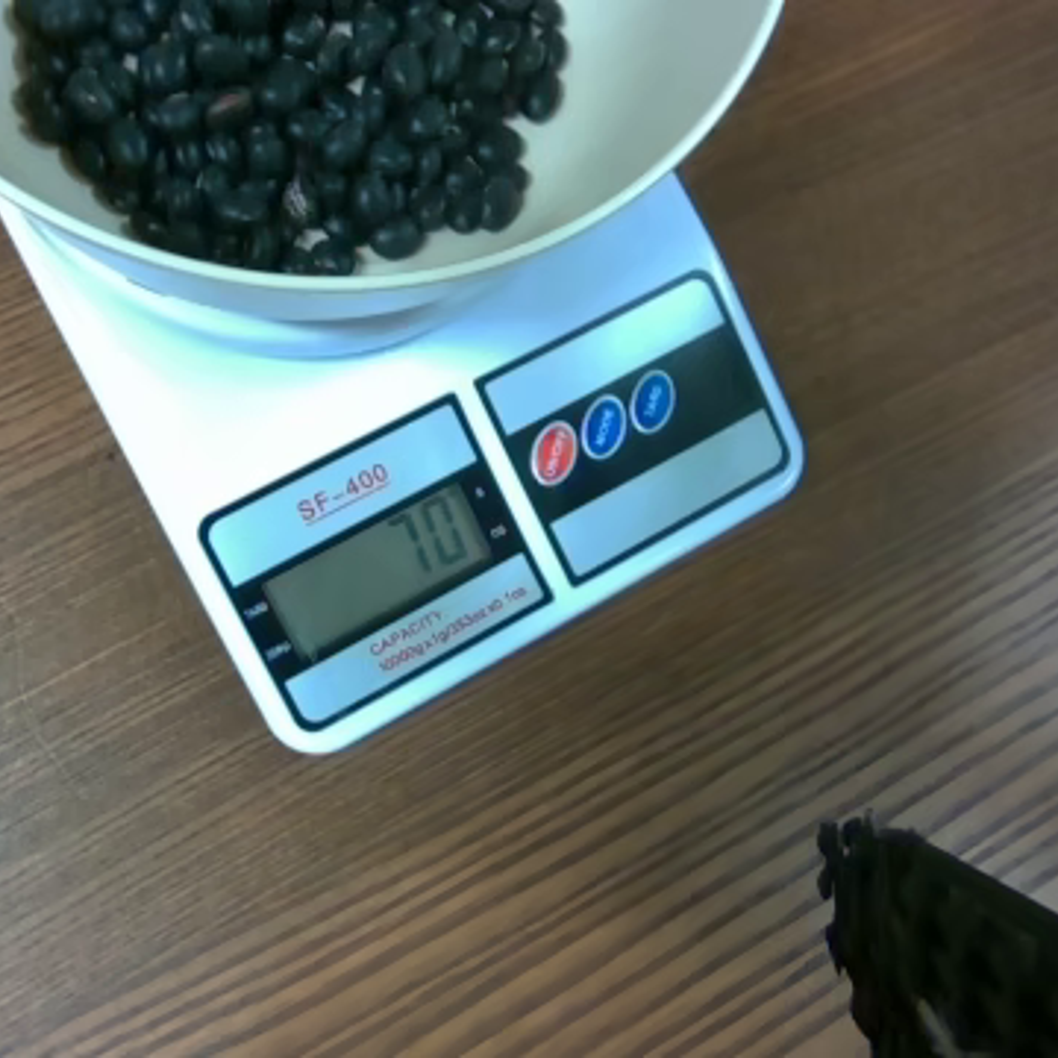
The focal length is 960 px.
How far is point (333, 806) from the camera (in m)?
0.236
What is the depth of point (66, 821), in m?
0.226
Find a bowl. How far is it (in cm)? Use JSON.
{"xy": [665, 54], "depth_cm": 18.1}
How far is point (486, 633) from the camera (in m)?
0.229
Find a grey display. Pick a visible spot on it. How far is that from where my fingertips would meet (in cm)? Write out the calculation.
Where the fingertips would meet: pixel (401, 868), depth ~ 9.5 cm
Grey display: pixel (418, 548), depth ~ 22.5 cm
Ahead = object depth - fingertip depth = 22.5 - 9.5 = 13.0 cm
Right of the fingertips ~ 0.3 cm
Down from the fingertips ~ -3.0 cm
Straight-line distance = sqrt(ahead**2 + right**2 + down**2) = sqrt(13.0**2 + 0.3**2 + (-3.0)**2) = 13.3 cm
